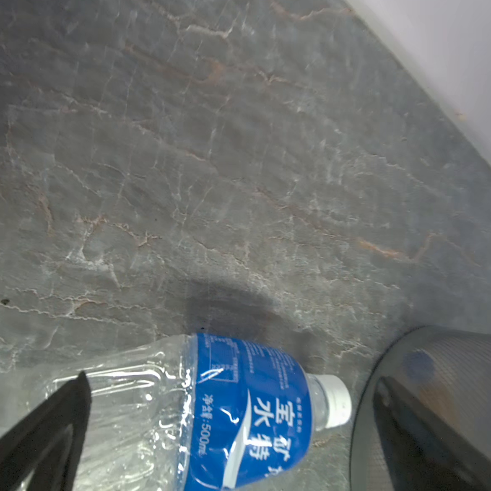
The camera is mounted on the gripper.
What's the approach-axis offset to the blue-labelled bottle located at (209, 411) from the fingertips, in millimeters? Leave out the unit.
34
